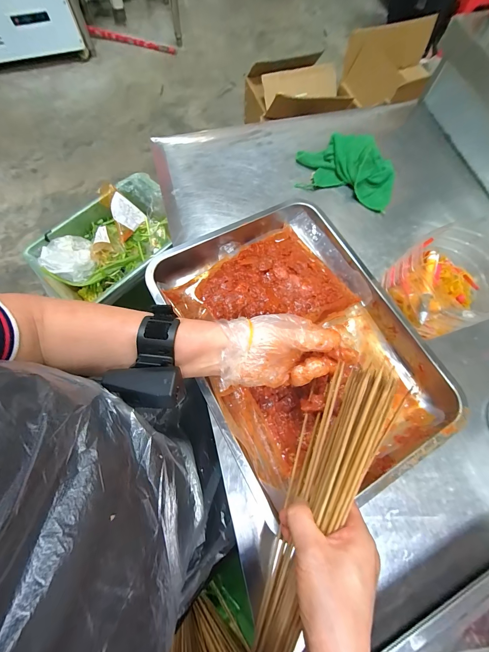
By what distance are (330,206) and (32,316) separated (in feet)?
1.593

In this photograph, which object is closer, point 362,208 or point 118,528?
point 118,528

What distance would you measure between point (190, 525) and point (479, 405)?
1.377 ft

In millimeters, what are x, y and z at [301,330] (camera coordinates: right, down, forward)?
(58, 4, 265)

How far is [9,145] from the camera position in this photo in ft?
4.578

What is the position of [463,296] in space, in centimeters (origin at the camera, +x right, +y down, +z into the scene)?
(32.2, -4.4, 38.7)

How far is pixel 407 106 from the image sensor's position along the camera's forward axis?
61.0 cm

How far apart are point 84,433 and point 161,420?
122mm

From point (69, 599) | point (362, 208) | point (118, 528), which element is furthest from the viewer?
point (362, 208)

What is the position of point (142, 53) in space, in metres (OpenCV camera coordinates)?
(-0.685, -1.820, 1.760)

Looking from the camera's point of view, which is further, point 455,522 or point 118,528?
point 455,522

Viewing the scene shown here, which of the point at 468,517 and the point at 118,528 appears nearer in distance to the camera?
the point at 118,528

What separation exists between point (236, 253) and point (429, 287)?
0.966 feet

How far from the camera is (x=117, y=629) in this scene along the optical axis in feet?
0.492

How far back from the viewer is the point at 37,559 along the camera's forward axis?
13.3 cm

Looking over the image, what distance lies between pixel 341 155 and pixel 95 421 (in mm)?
576

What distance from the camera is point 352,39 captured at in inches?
47.20

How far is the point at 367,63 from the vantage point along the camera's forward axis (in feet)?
4.136

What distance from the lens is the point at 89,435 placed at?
0.597 feet

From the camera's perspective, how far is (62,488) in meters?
0.157

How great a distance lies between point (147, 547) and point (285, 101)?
1469mm

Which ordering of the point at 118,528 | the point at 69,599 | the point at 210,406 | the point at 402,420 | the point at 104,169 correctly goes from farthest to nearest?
the point at 104,169 > the point at 402,420 > the point at 210,406 > the point at 118,528 > the point at 69,599

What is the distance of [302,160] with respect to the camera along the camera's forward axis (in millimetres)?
505
